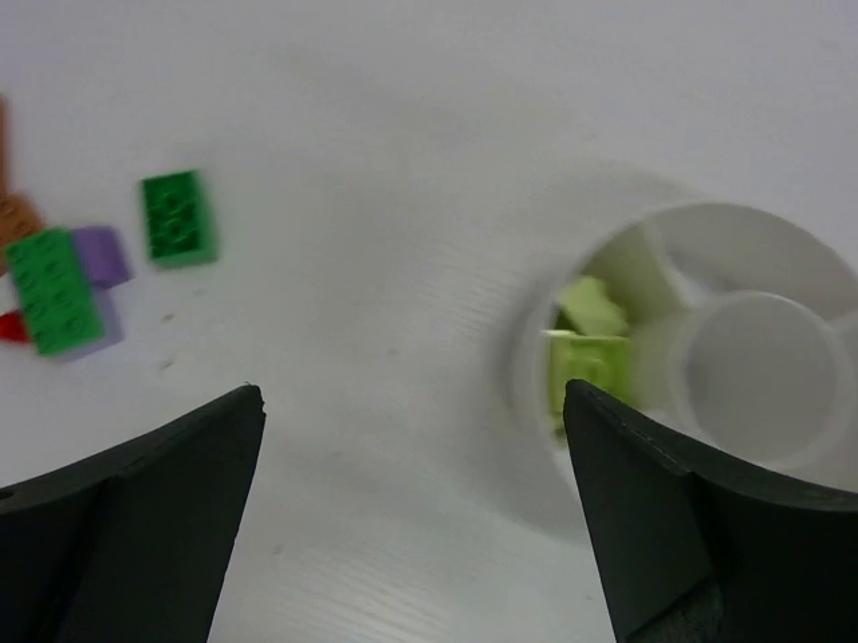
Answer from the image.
In the camera image, does the lilac plastic brick near (97, 241) fail to be on the gripper's right?
Options: yes | no
-> yes
In an upside-down mirrored copy of this picture, flipped only top to bottom, which half holds the lilac plastic brick near (97, 241): right or left?
Options: left | right
-> left
